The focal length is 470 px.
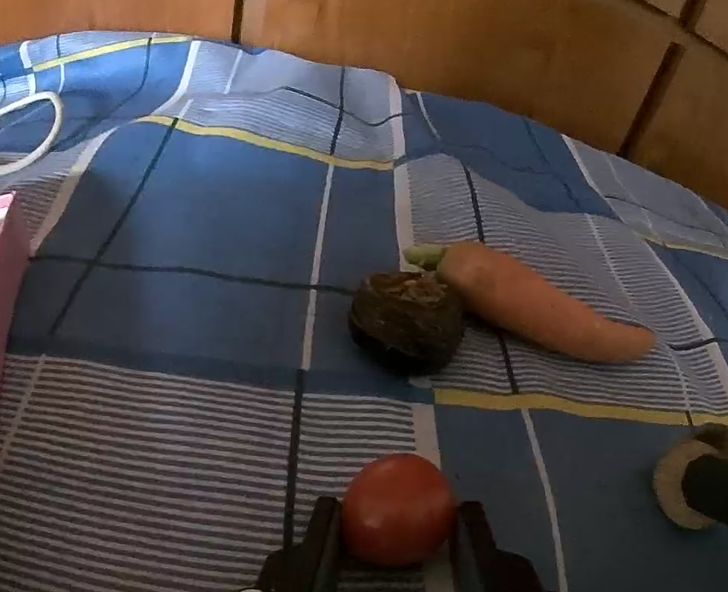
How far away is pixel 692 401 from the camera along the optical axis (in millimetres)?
176

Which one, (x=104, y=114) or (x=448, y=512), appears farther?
(x=104, y=114)

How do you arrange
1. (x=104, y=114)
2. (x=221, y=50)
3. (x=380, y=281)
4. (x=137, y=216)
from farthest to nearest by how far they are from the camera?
1. (x=221, y=50)
2. (x=104, y=114)
3. (x=137, y=216)
4. (x=380, y=281)

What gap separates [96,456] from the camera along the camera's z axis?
114 millimetres

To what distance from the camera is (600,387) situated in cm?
17.4

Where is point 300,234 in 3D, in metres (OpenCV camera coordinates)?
(-0.028, -0.028, 0.210)

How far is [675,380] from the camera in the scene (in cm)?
18.3

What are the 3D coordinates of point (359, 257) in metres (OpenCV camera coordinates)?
(-0.002, -0.017, 0.206)

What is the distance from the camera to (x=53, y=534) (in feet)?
0.30

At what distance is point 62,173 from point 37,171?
2.6cm

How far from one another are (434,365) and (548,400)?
0.05 meters

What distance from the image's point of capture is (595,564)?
4.43 inches

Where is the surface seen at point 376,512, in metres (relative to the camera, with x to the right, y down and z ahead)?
(0.003, 0.050, 0.101)

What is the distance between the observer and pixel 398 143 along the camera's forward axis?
0.27 meters

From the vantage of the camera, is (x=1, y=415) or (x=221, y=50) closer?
(x=1, y=415)

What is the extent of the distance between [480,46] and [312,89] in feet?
0.58

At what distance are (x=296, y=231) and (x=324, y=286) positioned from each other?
0.129 feet

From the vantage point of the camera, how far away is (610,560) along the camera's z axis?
4.50 inches

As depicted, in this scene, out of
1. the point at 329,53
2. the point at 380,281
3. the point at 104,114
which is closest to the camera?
the point at 380,281

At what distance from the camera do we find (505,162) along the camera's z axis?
30.8 cm

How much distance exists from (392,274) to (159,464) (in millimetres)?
101

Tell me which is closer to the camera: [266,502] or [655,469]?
[266,502]

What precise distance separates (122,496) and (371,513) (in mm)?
69
